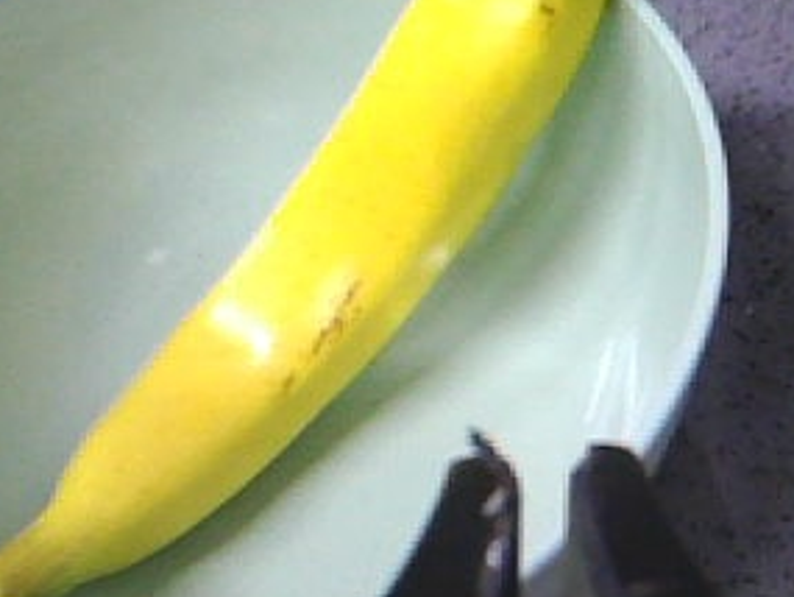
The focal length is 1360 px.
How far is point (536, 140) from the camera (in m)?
0.31
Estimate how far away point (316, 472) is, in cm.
32.3
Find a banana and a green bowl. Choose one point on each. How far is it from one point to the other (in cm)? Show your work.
Banana: at (488, 43), depth ~ 28.6 cm
Green bowl: at (79, 146), depth ~ 34.6 cm
Difference in the image plane ~ 10.7 cm
Depth difference = 34.6 - 28.6 = 6.0 cm
Total distance = sqrt(difference in the image plane**2 + depth difference**2) = sqrt(10.7**2 + 6.0**2) = 12.3 cm
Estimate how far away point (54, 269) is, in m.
0.34
